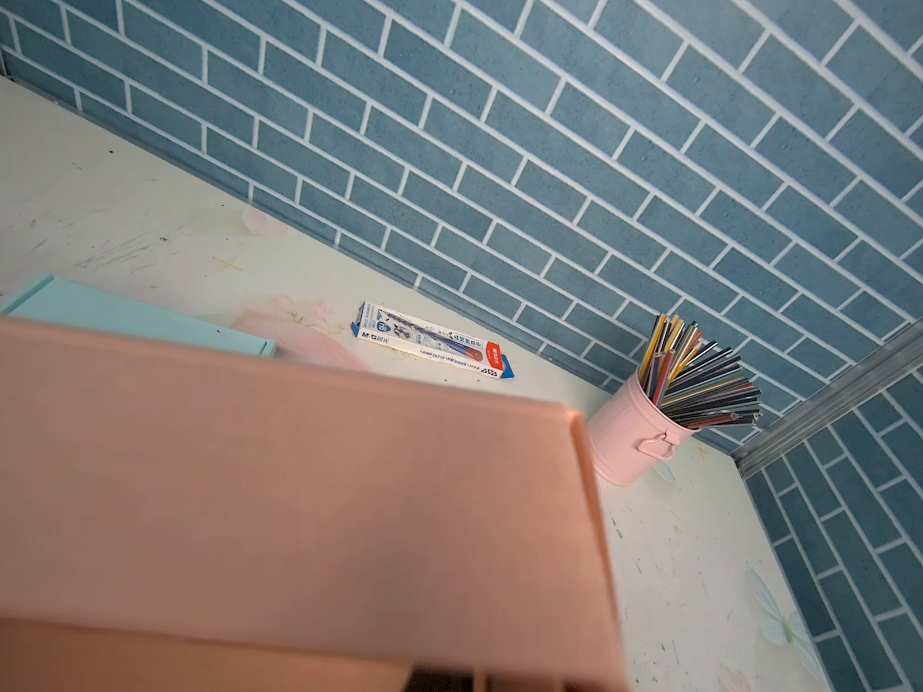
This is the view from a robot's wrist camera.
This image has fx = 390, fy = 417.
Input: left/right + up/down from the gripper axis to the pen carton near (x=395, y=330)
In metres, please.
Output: 0.113 m to the left and 0.090 m down
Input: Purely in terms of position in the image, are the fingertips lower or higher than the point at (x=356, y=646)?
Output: higher
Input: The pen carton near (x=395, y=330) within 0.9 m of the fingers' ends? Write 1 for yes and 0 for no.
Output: 1
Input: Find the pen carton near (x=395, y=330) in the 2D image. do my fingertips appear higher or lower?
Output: lower
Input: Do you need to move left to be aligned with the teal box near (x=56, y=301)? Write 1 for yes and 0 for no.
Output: 1
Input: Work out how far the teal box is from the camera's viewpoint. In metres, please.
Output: about 0.276 m
